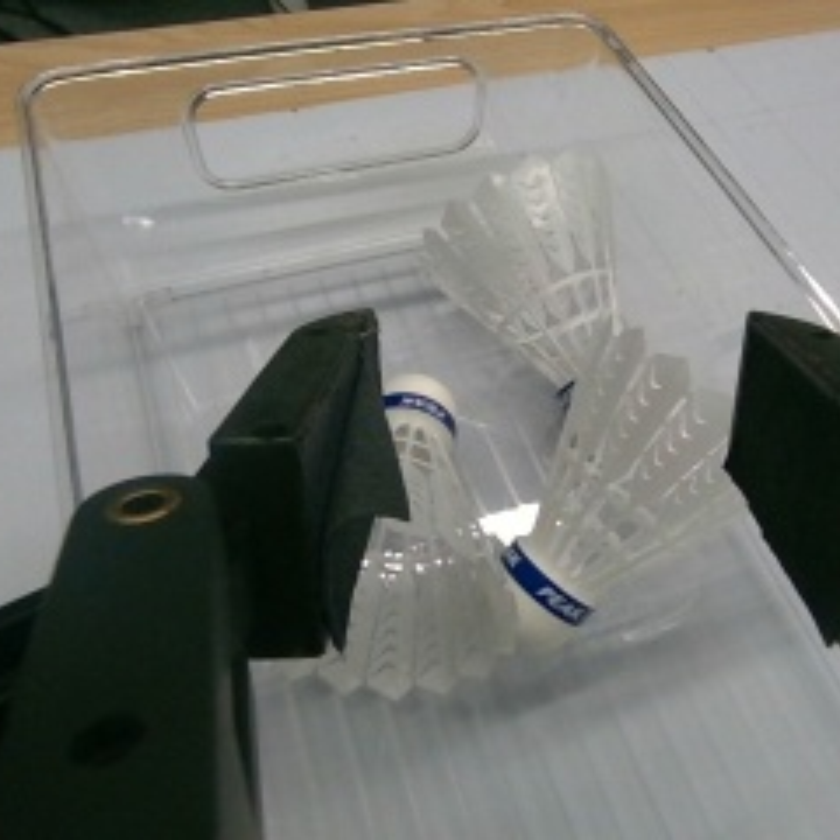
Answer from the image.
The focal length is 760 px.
Looking at the white plastic shuttlecock @ (x=519, y=250), how wide is it?
(a) 33 millimeters
(b) 74 millimeters
(c) 49 millimeters
c
Where along the depth axis is the white plastic shuttlecock @ (x=519, y=250), counting from the camera?
(a) 206 millimeters
(b) 102 millimeters
a
